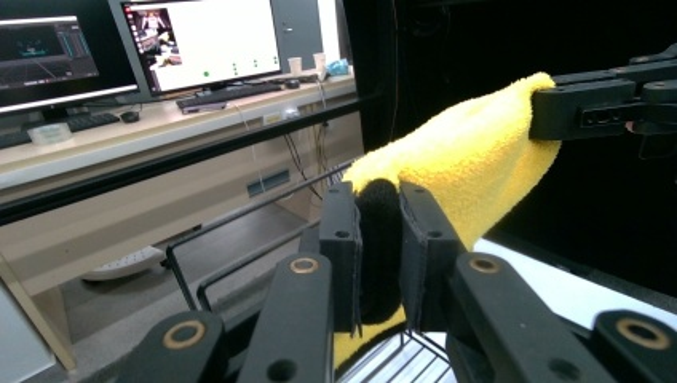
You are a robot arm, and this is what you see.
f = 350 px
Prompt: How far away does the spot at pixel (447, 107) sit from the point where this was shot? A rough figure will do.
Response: About 1.5 m

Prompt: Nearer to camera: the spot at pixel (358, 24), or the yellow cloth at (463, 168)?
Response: The yellow cloth at (463, 168)

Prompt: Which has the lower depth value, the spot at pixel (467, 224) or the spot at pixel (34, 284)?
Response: The spot at pixel (467, 224)

